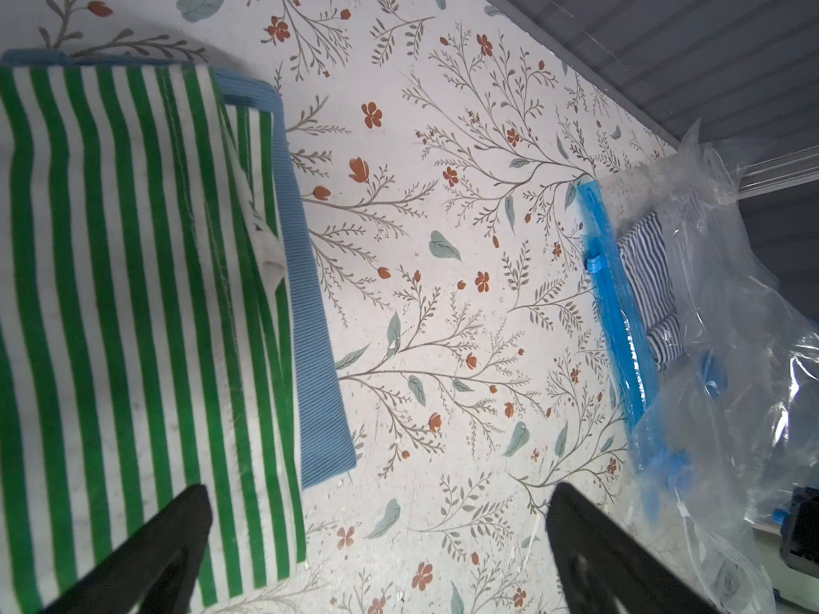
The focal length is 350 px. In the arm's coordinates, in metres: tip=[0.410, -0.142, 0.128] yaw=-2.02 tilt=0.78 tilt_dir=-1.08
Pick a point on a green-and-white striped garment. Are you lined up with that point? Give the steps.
Green-and-white striped garment: at (92, 372)
Spot straight below the gripper: (300, 448)
Gap right in the picture ~ -0.074 m
Gap up in the picture ~ 0.033 m
Picture right, in the arm's axes = (cos(yaw), sin(yaw)) = (cos(-2.02), sin(-2.02)) = (-0.434, -0.901)
Picture up, in the arm's axes = (-sin(yaw), cos(yaw)) = (0.901, -0.434)
Move = gap right * picture right + gap up * picture up = -0.074 * (-0.434, -0.901) + 0.033 * (0.901, -0.434) = (0.062, 0.052) m
Goal = tip + move = (0.410, -0.142) + (0.062, 0.052) = (0.472, -0.090) m
Distance to move = sqrt(0.062**2 + 0.052**2) = 0.081 m
Lined up (within 0.02 m)? 0.081 >= 0.02, so no
